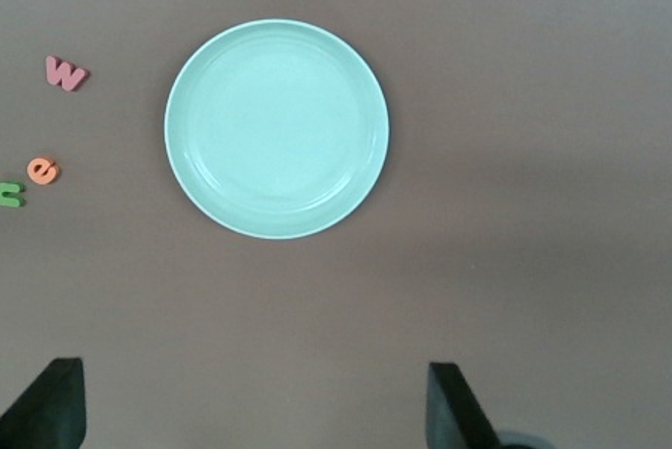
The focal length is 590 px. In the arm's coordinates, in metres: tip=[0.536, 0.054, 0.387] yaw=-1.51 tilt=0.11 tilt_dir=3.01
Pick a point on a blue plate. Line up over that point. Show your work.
Blue plate: at (277, 123)
Going straight down, the gripper lands at: (292, 136)
Error right in the image ≈ -0.013 m
Error up in the image ≈ 0.012 m
Image right, in the arm's axes = (cos(yaw), sin(yaw)) = (cos(-1.51), sin(-1.51)) = (0.061, -0.998)
Image up, in the arm's axes = (-sin(yaw), cos(yaw)) = (0.998, 0.061)
Move = error right · image right + error up · image up = -0.013 · (0.061, -0.998) + 0.012 · (0.998, 0.061) = (0.011, 0.014) m
Goal = tip + move = (0.536, 0.054) + (0.011, 0.014) = (0.547, 0.068) m
Length of the move = √(0.011² + 0.014²) = 0.018 m
Lined up already (within 0.02 m)? 0.018 < 0.02, so yes
